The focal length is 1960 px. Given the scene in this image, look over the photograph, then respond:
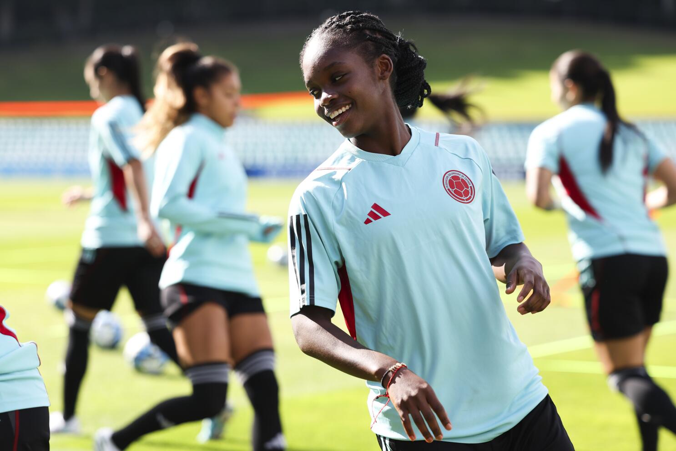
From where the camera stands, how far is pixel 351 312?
234 inches

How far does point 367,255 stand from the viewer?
18.7ft

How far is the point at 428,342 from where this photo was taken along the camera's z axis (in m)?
5.75

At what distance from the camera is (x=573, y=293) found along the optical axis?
22266 millimetres

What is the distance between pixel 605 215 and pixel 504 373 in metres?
5.07

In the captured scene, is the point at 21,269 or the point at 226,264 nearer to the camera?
the point at 226,264

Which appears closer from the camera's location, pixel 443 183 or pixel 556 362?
pixel 443 183

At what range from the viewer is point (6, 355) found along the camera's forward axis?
6.03 metres

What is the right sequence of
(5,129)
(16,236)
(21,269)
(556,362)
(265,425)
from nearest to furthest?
(265,425) < (556,362) < (21,269) < (16,236) < (5,129)

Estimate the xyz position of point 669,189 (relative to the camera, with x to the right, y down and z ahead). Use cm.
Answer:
(193, -21, 1142)

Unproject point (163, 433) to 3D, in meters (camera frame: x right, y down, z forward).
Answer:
(-1.10, 1.31, 12.45)

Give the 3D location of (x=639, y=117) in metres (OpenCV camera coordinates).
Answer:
(8.93, -3.19, 58.19)

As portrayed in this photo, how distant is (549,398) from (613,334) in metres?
4.35

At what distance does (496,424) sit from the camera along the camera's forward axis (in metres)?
5.77

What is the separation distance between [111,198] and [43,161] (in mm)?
50375

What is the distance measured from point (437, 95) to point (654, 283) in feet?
7.18

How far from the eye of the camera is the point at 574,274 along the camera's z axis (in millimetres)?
24891

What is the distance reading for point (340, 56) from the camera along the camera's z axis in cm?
577

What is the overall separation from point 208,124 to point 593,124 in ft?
7.04

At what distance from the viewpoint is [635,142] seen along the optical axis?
10953 millimetres

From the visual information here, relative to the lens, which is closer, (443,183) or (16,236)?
(443,183)

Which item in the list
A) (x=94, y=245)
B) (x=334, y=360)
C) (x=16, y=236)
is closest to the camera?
(x=334, y=360)

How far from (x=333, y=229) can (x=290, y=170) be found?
168ft
